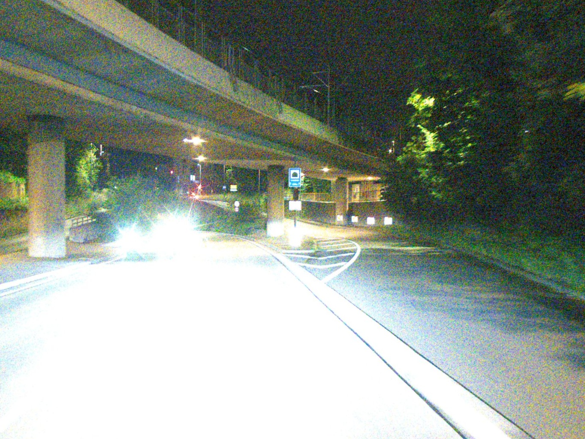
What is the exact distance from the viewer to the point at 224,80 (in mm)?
27536

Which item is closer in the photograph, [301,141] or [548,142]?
[548,142]

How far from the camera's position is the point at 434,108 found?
29.6 meters

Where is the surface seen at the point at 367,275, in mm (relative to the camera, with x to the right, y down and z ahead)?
(1967, 1404, 18244)

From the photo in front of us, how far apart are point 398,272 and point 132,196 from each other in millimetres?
28082

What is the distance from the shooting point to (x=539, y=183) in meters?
16.3

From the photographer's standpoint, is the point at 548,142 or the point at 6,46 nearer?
the point at 548,142

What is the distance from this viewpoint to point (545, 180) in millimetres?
16007

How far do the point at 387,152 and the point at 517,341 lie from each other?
1826 inches

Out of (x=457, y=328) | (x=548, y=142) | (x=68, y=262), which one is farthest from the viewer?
(x=68, y=262)

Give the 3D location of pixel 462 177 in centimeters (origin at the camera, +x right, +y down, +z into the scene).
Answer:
(717, -167, 2959)

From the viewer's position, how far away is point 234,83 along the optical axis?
28356 mm

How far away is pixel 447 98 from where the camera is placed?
1185 inches

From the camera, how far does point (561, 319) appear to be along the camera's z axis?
10.7 metres

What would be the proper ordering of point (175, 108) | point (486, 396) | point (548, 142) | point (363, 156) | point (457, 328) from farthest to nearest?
point (363, 156) > point (175, 108) > point (548, 142) > point (457, 328) > point (486, 396)

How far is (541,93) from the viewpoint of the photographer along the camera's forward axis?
14428mm

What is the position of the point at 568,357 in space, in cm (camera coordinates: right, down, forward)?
(304, 145, 779)

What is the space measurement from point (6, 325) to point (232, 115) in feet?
75.7

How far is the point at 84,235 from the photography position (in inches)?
1501

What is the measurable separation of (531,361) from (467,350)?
0.82 meters

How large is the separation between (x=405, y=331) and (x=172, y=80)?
655 inches

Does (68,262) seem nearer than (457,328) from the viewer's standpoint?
No

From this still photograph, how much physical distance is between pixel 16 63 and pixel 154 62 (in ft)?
17.0
